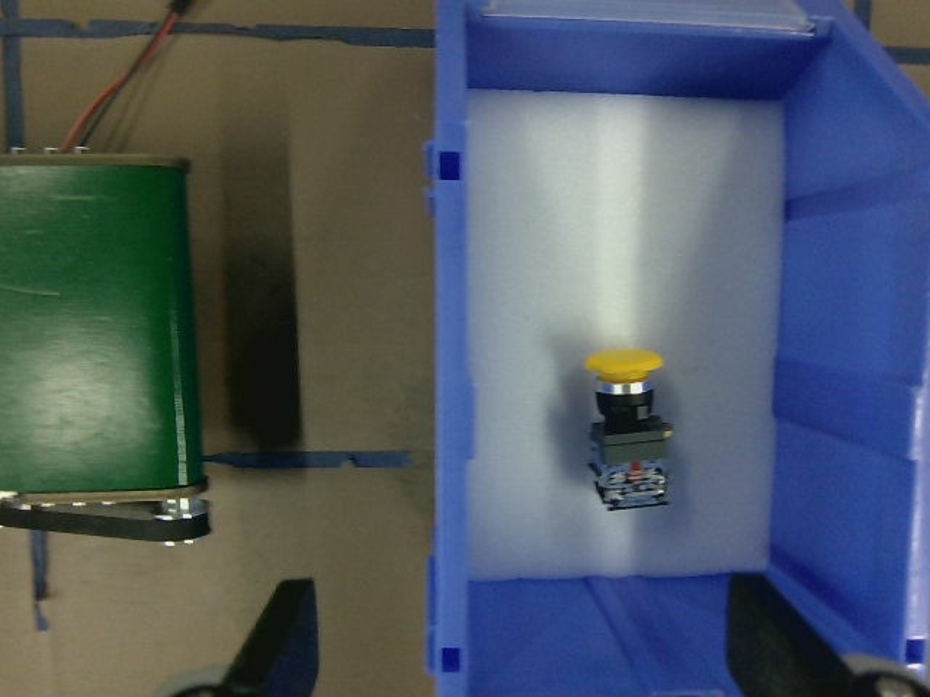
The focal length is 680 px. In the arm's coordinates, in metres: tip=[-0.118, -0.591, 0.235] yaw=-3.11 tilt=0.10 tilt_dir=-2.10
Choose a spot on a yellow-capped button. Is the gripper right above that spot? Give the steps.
Yellow-capped button: pixel (628, 363)
Where the gripper would land: (471, 445)
Error right in the picture ≈ 0.081 m
Error up in the picture ≈ 0.043 m
Picture right, in the arm's axes = (cos(yaw), sin(yaw)) = (cos(-3.11), sin(-3.11)) = (-1.000, -0.032)
Picture up, in the arm's axes = (-sin(yaw), cos(yaw)) = (0.032, -1.000)
Move = error right × picture right + error up × picture up = 0.081 × (-1.000, -0.032) + 0.043 × (0.032, -1.000) = (-0.080, -0.046) m
New position = tip + move = (-0.118, -0.591) + (-0.080, -0.046) = (-0.198, -0.637) m
Distance to move = √((-0.080)² + (-0.046)²) = 0.092 m
Lined up (within 0.02 m)? 0.092 ≥ 0.02, so no
